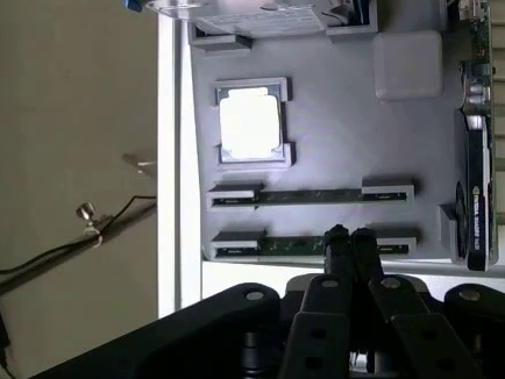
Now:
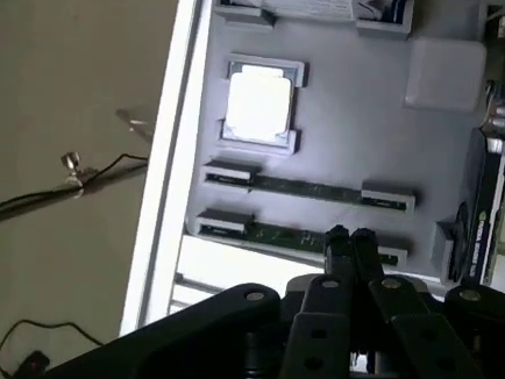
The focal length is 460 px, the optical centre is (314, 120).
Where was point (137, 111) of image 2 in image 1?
[142, 152]
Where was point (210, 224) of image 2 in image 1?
[224, 247]
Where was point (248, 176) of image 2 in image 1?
[252, 194]
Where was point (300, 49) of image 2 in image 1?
[280, 65]
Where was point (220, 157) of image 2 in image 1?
[223, 181]
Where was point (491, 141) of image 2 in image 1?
[471, 118]
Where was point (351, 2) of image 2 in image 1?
[315, 14]
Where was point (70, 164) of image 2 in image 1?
[85, 215]
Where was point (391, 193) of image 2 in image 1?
[390, 185]
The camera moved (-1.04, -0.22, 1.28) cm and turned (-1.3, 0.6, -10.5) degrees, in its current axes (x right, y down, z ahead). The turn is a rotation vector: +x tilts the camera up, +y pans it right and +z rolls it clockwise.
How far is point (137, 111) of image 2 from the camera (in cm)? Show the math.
In image 1: (142, 152)
Lens distortion: small
Corrected for the turn = (142, 152) rotated by (1.3, -0.6, 10.5) degrees = (135, 109)
Parallax in x = 135 - 137 = -2 px, too small to triangulate
Depth ~ 118.4 cm
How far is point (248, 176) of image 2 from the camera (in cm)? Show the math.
In image 1: (252, 194)
Lens distortion: small
Corrected for the turn = (252, 194) rotated by (1.3, -0.6, 10.5) degrees = (236, 171)
Parallax in x = 236 - 248 = -12 px
Pixels from centre = 236 - 314 = -78 px
Depth = (focal length * move right - pixels from centre * move ahead) / parallax = (460 * (-1.04) - (-78) * 1.28) / (-12) = (-478.4 - (-99.84)) / (-12) = -378.56 / (-12) = 31.5 cm
